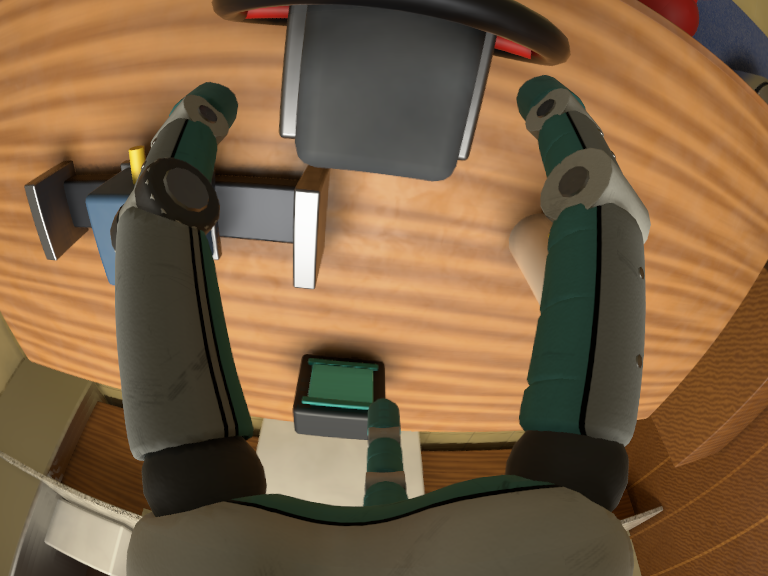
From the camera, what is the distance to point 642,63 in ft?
0.900

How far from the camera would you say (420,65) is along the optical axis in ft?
0.368

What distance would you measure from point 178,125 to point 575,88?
0.390m

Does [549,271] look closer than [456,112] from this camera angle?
Yes

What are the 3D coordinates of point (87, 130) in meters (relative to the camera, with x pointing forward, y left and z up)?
(0.304, 0.369, 0.196)

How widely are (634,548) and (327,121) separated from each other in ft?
10.951

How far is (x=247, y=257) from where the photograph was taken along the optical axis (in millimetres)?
429

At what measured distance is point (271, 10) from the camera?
14.9cm

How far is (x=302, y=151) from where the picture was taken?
0.438 ft

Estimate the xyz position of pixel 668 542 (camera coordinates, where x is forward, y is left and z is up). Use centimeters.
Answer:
(148.5, -202.5, -181.2)

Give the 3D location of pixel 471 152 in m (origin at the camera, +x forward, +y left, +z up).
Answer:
(0.355, -0.094, 0.145)

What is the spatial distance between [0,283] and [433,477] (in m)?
2.356

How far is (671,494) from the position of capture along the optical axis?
164.2 centimetres

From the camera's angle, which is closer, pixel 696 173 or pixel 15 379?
pixel 696 173

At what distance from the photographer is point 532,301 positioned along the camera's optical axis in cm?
48.3

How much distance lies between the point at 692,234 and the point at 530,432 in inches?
23.70

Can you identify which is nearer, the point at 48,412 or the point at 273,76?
the point at 273,76

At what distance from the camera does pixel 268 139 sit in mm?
341

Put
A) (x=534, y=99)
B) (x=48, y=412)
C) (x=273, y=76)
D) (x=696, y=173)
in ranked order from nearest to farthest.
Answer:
(x=534, y=99) → (x=273, y=76) → (x=696, y=173) → (x=48, y=412)

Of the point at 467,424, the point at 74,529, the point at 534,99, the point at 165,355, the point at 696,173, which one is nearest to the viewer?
the point at 165,355

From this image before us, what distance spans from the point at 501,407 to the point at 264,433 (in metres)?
1.794

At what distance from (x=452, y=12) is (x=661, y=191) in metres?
0.458

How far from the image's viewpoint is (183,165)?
0.197 ft
